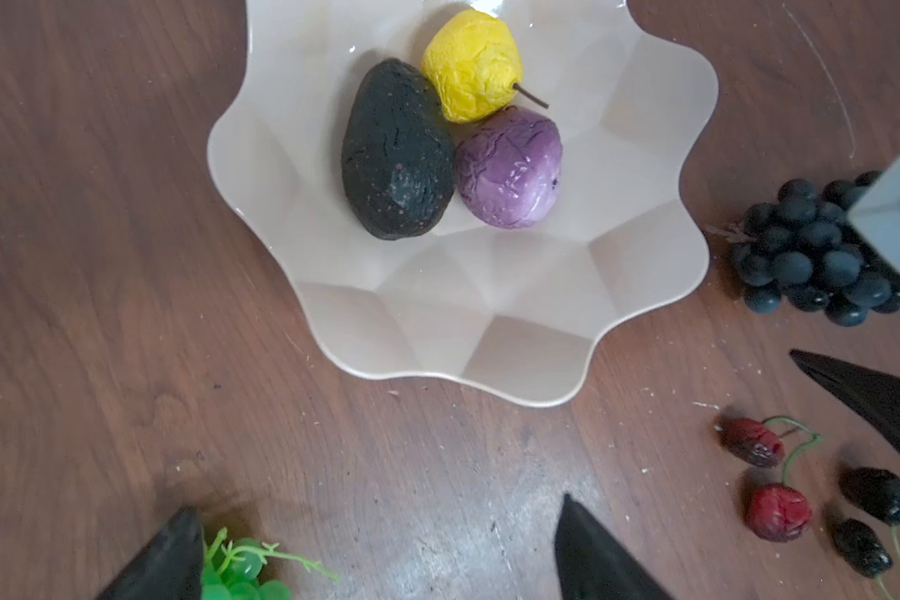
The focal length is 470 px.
Question: Suppose a grasp at the current spot misses the purple fruit located at (509, 166). Seen from the camera, which side of the empty grasp is the purple fruit located at (509, 166) on, right or left?
Answer: Right

Question: If the gripper swept sideways toward the yellow lemon-like fruit located at (473, 65), which of its sides, left or right, would the gripper reach first, as seen from the camera?
Answer: Left

